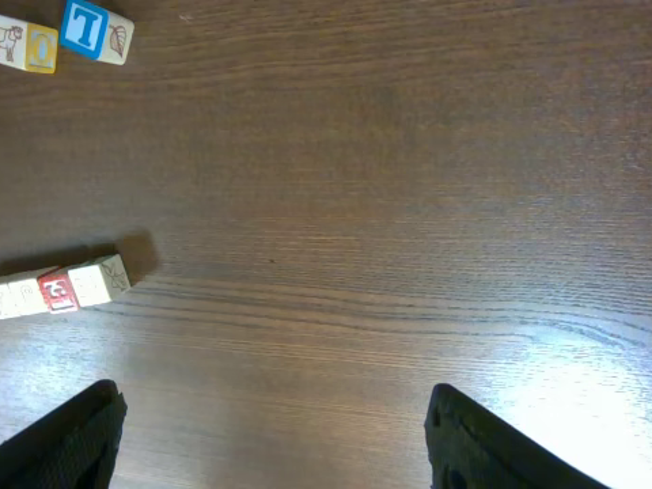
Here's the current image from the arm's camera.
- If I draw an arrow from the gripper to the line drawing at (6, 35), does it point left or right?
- left
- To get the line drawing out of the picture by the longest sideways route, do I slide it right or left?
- right
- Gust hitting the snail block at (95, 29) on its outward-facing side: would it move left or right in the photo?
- right
